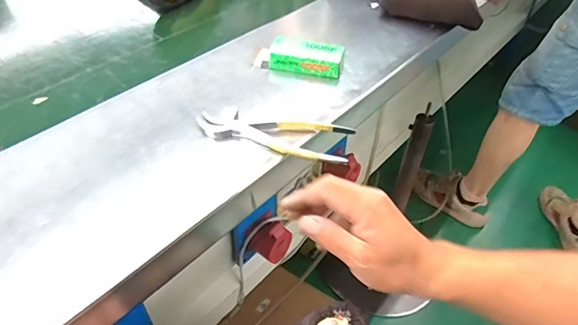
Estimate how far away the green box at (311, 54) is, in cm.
64.8
